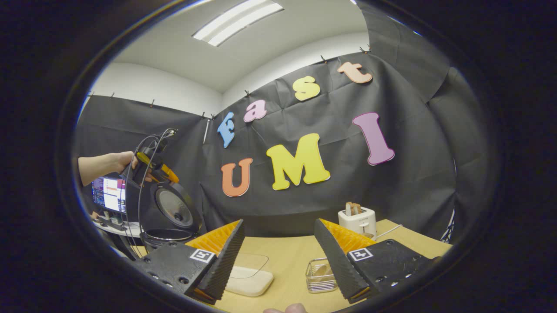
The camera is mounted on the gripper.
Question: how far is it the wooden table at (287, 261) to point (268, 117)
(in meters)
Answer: distance from the wooden table at (287, 261) to point (268, 117) is roughly 1.043m

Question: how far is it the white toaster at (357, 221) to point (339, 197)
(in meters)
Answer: distance from the white toaster at (357, 221) to point (339, 197) is roughly 0.267m

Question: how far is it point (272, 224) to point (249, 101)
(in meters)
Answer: distance from point (272, 224) to point (249, 101) is roughly 1.196m

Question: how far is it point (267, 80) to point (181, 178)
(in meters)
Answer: distance from point (267, 80) to point (181, 178) is roughly 1.951m

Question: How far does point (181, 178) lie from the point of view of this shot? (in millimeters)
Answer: The camera sees point (181, 178) at a depth of 1162mm.

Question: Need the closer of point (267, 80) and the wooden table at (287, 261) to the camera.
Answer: The nearer to the camera, of point (267, 80) and the wooden table at (287, 261), is the wooden table at (287, 261).

